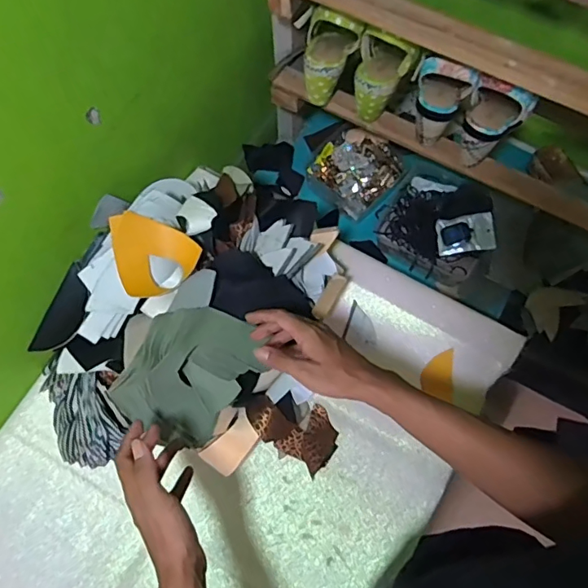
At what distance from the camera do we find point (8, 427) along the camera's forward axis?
762 mm

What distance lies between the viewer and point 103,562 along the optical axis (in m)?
0.698

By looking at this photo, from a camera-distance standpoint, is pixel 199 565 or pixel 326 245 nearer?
pixel 199 565

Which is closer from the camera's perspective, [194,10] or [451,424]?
[451,424]

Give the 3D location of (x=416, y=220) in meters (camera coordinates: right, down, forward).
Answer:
(0.234, -0.141, 0.970)

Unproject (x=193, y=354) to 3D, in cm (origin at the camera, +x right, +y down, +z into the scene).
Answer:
(-12.7, 7.6, 64.0)

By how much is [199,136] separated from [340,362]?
0.533 m

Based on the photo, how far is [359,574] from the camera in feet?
2.277

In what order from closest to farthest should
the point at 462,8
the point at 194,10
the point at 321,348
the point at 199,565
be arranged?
the point at 199,565, the point at 321,348, the point at 194,10, the point at 462,8

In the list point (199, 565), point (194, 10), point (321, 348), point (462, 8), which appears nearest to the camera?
point (199, 565)

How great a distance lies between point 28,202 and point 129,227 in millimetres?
121

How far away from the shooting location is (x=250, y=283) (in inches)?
26.50

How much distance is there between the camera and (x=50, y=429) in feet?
2.491

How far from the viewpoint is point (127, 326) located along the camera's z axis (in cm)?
68.4

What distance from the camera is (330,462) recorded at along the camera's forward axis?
0.741 m

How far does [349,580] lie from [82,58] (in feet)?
2.396

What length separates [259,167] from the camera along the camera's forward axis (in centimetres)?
108.8

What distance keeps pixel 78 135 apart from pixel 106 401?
333 millimetres

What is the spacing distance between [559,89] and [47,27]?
1.839 ft

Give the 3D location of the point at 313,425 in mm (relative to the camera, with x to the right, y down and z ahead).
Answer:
(30, 196, 758)

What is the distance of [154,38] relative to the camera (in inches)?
25.87

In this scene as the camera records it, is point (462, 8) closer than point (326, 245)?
No

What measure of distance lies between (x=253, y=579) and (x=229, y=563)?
0.040m
